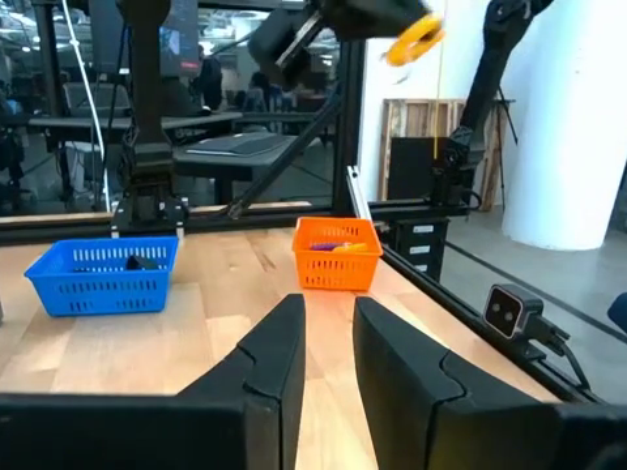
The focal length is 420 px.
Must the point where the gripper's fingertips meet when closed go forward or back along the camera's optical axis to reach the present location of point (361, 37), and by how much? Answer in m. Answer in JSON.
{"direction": "forward", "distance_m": 0.243}

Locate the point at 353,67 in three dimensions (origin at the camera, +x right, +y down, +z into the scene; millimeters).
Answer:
(64, -276, 701)

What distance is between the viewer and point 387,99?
2.719 m

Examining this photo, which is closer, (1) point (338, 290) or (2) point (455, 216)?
(1) point (338, 290)

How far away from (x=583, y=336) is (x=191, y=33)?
178.1 centimetres

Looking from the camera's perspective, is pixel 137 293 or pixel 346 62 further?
pixel 346 62

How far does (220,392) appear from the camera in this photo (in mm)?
59

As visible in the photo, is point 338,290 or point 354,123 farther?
point 354,123

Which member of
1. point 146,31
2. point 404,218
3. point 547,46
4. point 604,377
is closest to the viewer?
point 146,31

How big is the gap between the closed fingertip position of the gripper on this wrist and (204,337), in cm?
33.8

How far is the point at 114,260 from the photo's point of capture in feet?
1.719

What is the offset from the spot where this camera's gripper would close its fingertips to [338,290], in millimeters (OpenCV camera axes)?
(28, 50, 427)

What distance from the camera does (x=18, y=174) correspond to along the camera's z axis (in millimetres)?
2441

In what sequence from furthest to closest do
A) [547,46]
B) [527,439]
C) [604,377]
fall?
[547,46]
[604,377]
[527,439]

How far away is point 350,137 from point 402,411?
701 millimetres

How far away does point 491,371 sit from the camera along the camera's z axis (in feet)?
1.279

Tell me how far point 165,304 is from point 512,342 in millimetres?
371

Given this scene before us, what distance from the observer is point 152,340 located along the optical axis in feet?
1.349

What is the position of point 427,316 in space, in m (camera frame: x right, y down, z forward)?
(0.126, 0.091, 0.477)

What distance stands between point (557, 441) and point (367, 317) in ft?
0.180

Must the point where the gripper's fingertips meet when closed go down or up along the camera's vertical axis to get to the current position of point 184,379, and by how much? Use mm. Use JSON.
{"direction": "down", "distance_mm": 105}

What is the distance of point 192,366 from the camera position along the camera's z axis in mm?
374

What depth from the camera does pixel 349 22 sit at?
340 mm

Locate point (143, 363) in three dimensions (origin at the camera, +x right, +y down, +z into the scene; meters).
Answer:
(-0.156, 0.118, 0.375)

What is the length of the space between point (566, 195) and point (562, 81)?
24.61 inches

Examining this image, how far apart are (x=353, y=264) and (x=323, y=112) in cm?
32.2

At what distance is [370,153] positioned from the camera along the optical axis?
277.4cm
